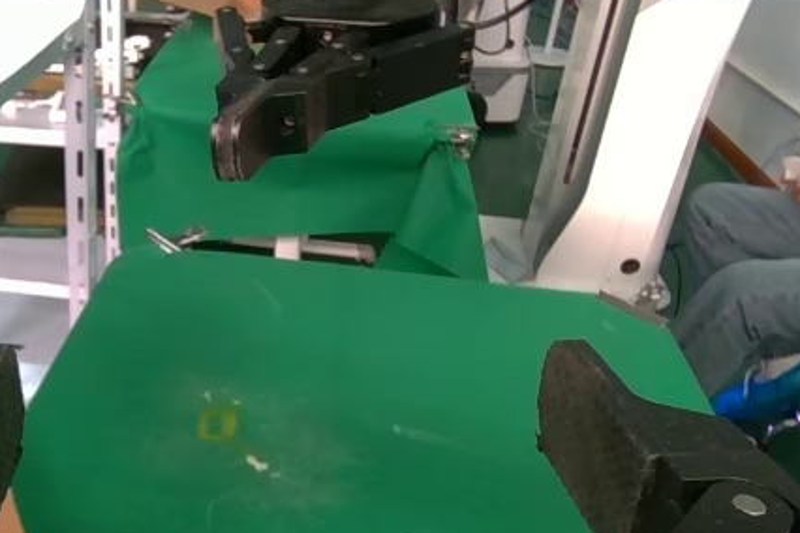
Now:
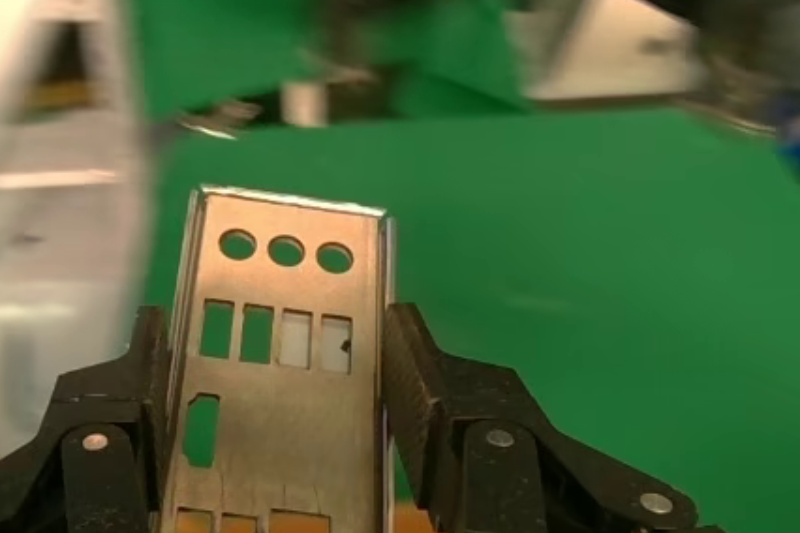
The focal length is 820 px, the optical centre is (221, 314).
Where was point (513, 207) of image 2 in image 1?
[423, 351]
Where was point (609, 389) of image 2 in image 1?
[471, 518]
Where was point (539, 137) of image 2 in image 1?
[463, 297]
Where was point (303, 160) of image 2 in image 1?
[237, 282]
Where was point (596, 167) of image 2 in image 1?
[508, 329]
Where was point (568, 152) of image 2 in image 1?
[486, 313]
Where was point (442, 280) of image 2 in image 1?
[339, 403]
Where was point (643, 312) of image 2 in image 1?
[520, 456]
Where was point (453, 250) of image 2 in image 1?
[357, 379]
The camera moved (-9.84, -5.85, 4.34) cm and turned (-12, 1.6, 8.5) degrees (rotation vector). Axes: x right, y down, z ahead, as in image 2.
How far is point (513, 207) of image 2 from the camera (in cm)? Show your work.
Match in image 1: (423, 351)
Lens distortion: small
Corrected for the turn = (423, 351) rotated by (12, -1.6, -8.5) degrees = (392, 150)
Parallax in x = 392 − 513 = -121 px
Pixels from centre = 392 − 221 = 171 px
Depth = (focal length × move right − pixels from centre × move ahead) / parallax = (820 × (-9.84) − 171 × 4.34) / (-121) = (-8068.8 − 742.14) / (-121) = -8810.94 / (-121) = 72.8 cm
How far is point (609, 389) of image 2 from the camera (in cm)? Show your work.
Match in image 1: (471, 518)
Lens distortion: small
Corrected for the turn = (471, 518) rotated by (12, -1.6, -8.5) degrees = (454, 306)
Parallax in x = 454 − 609 = -155 px
Pixels from centre = 454 − 221 = 233 px
Depth = (focal length × move right − pixels from centre × move ahead) / parallax = (820 × (-9.84) − 233 × 4.34) / (-155) = (-8068.8 − 1011.22) / (-155) = -9080.02 / (-155) = 58.6 cm
